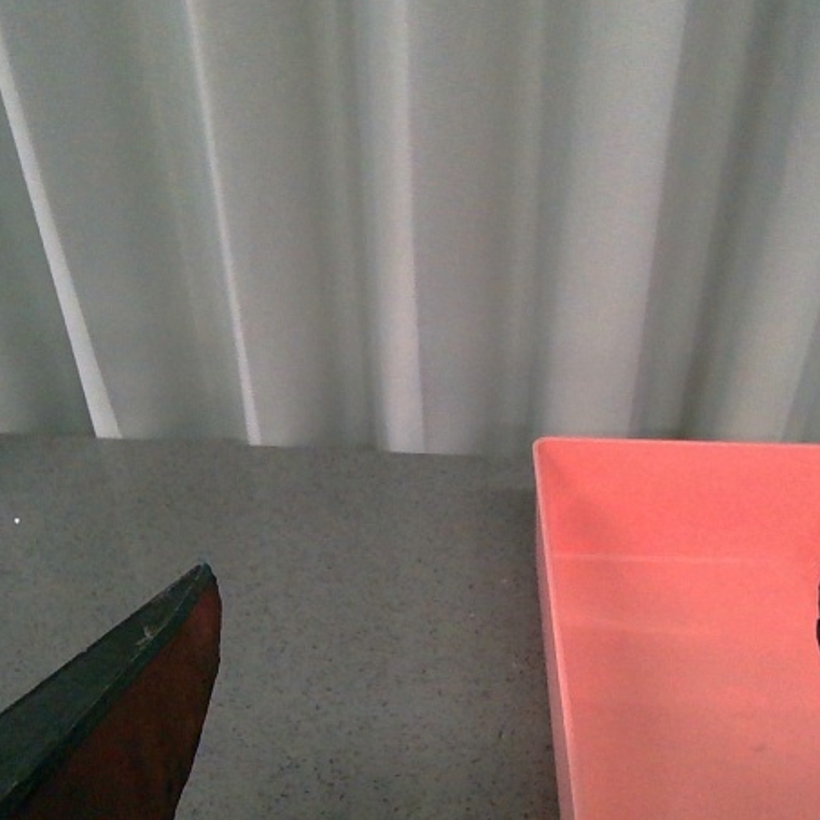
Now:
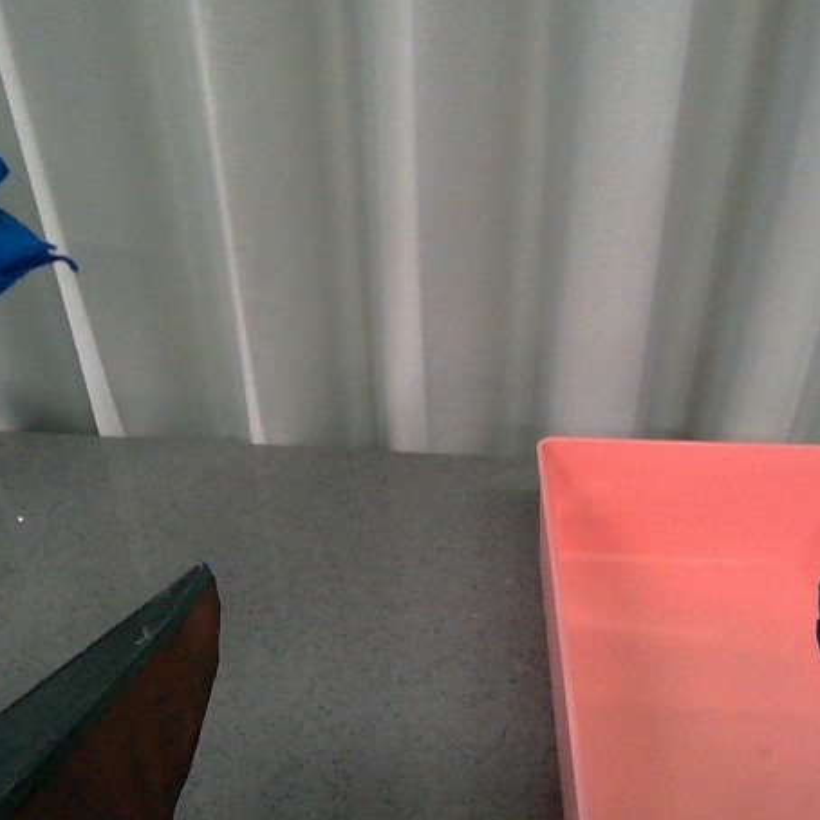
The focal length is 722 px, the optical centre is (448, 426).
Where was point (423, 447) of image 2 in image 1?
[418, 447]
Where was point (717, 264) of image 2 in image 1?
[712, 264]
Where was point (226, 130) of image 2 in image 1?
[222, 132]
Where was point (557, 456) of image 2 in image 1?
[552, 456]
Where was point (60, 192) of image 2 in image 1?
[56, 194]
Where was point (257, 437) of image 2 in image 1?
[253, 438]
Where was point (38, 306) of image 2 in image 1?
[34, 308]
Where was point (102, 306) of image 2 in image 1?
[98, 307]
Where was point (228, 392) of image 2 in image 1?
[225, 394]
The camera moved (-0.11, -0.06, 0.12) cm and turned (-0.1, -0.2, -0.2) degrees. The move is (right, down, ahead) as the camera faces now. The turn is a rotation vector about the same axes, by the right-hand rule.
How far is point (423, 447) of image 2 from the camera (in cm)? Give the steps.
Same point in image 1: (418, 447)
Lens distortion: small
Corrected for the turn = (418, 447) rotated by (0.1, 0.2, 0.2) degrees = (420, 446)
Disparity in x = 420 - 423 = -3 px, too small to triangulate
Estimated depth ≈ 71.3 cm
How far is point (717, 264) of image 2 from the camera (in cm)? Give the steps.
Same point in image 1: (712, 264)
Lens distortion: small
Corrected for the turn = (712, 264) rotated by (0.1, 0.2, 0.2) degrees = (716, 263)
Disparity in x = 716 - 717 = -1 px, too small to triangulate
Estimated depth ≈ 62.8 cm
